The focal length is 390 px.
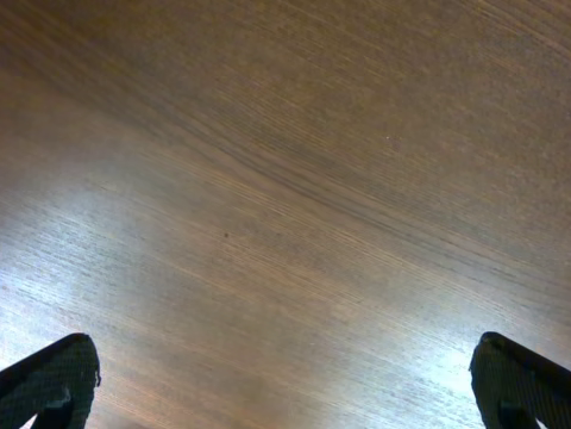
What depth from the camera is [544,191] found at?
285 mm

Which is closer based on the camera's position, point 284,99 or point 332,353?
point 284,99

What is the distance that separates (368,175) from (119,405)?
340 mm

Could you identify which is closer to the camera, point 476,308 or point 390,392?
point 476,308

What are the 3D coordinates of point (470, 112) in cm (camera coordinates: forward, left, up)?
(27.3, -13.2, 7.3)

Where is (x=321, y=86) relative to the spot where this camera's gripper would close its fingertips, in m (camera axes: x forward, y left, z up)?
(0.182, -0.026, 0.126)

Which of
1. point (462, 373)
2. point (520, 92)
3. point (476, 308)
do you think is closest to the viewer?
point (520, 92)

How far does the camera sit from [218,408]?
1.260 ft

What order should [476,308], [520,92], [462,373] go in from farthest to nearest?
1. [462,373]
2. [476,308]
3. [520,92]

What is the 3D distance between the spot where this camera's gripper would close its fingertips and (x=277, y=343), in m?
0.270

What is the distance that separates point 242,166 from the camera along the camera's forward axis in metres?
0.302

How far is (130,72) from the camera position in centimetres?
28.7

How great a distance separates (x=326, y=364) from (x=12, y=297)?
30.1 centimetres

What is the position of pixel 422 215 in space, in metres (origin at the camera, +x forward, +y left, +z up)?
(0.300, -0.107, 0.000)

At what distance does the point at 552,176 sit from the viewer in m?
0.281

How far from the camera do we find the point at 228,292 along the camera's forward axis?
339 mm

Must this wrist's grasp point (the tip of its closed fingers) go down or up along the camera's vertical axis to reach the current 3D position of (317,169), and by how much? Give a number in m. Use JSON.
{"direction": "up", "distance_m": 0.068}

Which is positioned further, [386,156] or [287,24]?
[386,156]

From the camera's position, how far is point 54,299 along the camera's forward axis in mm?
360

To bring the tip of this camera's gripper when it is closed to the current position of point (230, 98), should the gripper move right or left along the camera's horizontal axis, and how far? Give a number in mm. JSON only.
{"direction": "left", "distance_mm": 41}

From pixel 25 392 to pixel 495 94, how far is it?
0.985 ft

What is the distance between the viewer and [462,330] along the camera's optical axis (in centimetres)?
32.9

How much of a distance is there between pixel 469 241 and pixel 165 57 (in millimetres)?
270

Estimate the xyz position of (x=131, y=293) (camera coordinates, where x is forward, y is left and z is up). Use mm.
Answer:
(349, 139, -71)

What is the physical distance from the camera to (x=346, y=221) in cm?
30.8

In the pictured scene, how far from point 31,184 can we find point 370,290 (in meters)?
0.299

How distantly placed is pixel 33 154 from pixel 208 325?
206 mm
